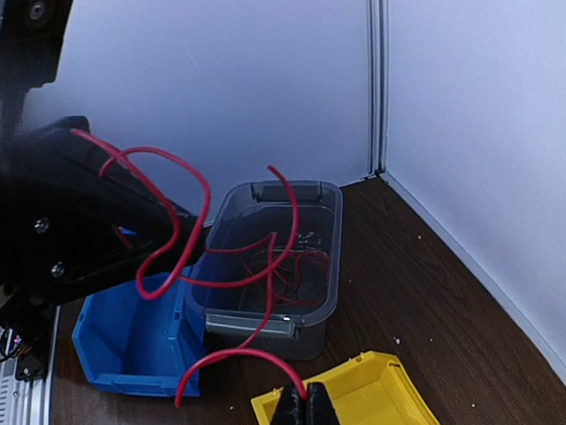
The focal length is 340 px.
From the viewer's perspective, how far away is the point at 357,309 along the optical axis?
1.570ft

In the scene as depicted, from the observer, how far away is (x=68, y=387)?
1.334ft

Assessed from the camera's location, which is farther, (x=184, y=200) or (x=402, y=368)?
(x=184, y=200)

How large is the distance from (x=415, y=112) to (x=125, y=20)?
0.535 metres

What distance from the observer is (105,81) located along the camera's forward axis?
50.1cm

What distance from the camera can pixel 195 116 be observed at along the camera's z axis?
596 millimetres

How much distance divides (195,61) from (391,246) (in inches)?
18.34

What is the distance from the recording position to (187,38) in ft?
1.673

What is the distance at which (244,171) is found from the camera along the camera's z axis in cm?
69.7

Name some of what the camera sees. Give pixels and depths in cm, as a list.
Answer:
- grey bin (227, 324): 33.2 cm

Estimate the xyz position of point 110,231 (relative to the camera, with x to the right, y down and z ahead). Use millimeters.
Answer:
(-71, 8, 129)

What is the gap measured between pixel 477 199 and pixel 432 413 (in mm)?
336

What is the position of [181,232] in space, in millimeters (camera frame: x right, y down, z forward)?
(-35, 7, 113)

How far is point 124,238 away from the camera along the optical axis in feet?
0.410

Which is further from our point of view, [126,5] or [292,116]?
[292,116]

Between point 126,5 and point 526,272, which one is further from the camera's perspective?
point 126,5

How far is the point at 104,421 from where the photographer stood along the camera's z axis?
36.7 centimetres

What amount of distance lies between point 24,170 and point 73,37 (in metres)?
0.506
